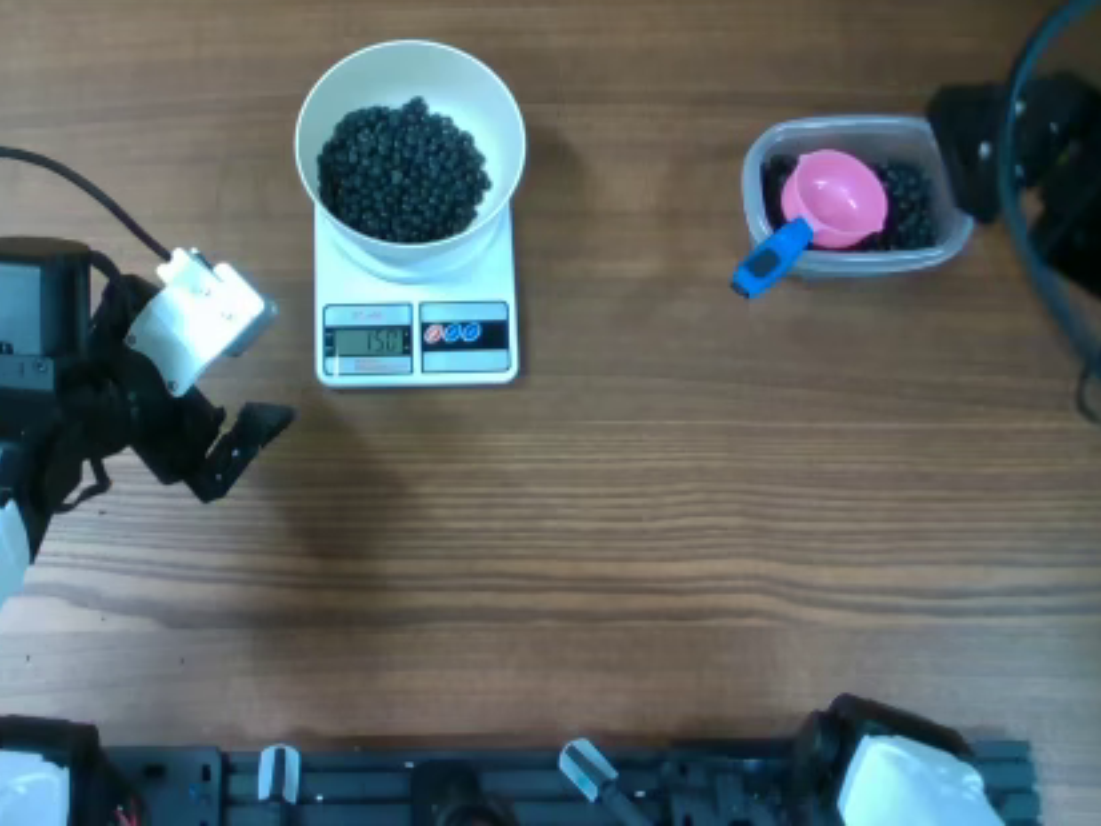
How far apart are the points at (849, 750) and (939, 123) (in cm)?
35.6
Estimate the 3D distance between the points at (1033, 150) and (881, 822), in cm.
35.3
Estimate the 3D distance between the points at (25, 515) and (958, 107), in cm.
46.2
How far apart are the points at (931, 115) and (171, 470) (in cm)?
45.0
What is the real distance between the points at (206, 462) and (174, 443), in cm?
2.6
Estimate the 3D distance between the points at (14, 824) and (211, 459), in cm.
22.6
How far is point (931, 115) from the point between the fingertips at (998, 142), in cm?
5.3
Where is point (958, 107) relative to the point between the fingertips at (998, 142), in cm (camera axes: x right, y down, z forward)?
-3.7, -0.9, -3.7
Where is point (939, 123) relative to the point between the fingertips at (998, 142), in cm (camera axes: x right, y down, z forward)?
-4.4, -0.3, -3.5
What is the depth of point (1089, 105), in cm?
48.1
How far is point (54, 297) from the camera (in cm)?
62.4
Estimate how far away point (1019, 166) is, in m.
0.489
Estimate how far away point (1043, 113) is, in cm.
48.5
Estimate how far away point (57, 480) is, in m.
0.585
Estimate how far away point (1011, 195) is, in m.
0.505
